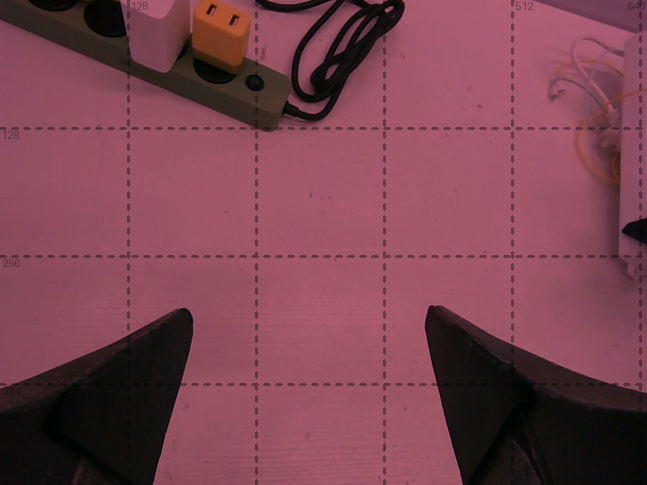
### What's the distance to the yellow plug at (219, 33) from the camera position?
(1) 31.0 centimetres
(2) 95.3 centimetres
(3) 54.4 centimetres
(1)

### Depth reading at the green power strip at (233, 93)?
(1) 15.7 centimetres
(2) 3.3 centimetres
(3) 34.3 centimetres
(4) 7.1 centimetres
(3)

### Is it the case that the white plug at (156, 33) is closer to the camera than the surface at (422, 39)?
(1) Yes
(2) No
(1)

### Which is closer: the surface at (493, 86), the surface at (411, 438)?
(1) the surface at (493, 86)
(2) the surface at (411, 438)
(2)

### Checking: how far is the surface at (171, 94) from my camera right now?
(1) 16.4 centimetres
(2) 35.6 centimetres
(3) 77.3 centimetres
(2)

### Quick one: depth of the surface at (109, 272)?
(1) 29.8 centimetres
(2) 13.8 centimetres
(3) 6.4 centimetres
(1)

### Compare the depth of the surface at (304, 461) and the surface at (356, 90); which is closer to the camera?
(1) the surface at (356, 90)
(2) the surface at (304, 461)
(2)

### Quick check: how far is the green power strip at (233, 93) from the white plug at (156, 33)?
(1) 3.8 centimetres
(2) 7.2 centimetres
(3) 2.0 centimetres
(2)

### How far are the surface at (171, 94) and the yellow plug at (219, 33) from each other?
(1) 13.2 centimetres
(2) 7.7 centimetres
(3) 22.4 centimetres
(2)

